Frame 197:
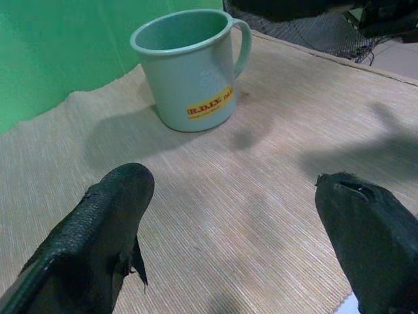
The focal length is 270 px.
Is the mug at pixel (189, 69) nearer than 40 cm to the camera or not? Yes
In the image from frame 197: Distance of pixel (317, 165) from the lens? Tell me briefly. Close to 19.7 cm.
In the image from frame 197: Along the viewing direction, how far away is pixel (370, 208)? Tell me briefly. Depth: 7.1 cm.
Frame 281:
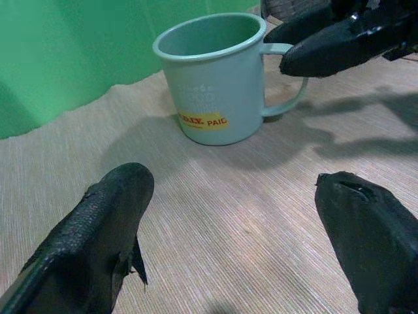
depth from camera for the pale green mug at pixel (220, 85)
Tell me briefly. Close to 18.4 cm.
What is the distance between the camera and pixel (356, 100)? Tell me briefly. Estimated at 22.8 cm.
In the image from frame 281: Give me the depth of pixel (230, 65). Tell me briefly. About 17.6 cm.
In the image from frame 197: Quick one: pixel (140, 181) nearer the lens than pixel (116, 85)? Yes
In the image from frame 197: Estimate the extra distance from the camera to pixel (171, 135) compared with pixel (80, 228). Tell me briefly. By about 18.3 cm.
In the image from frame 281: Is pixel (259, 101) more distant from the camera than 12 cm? Yes
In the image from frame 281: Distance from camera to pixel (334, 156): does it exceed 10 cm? Yes
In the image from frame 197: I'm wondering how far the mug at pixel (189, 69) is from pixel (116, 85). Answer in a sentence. The distance is about 15.6 cm.
